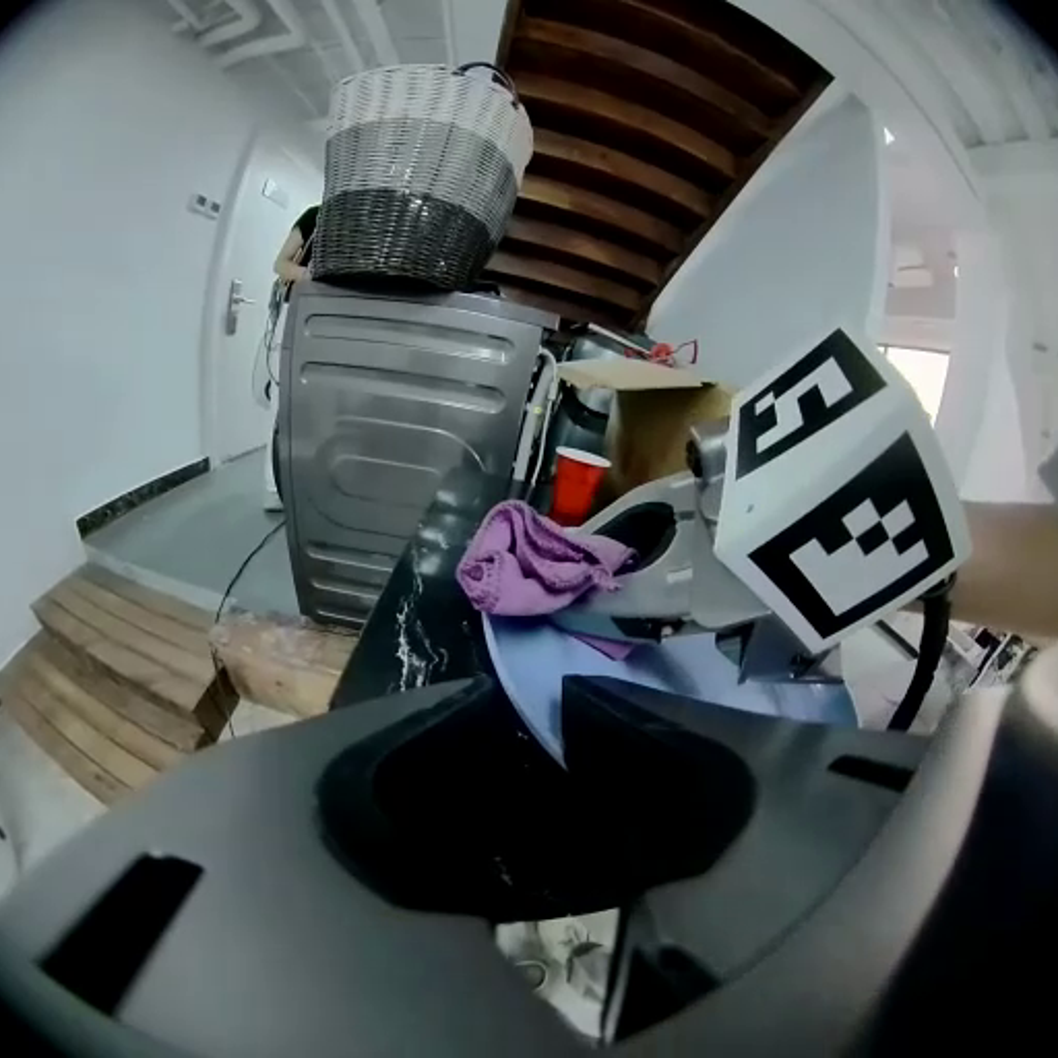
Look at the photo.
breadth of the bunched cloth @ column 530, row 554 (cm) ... 6.1
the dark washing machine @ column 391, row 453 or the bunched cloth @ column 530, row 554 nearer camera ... bunched cloth
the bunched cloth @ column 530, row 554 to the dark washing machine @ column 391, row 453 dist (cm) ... 55.6
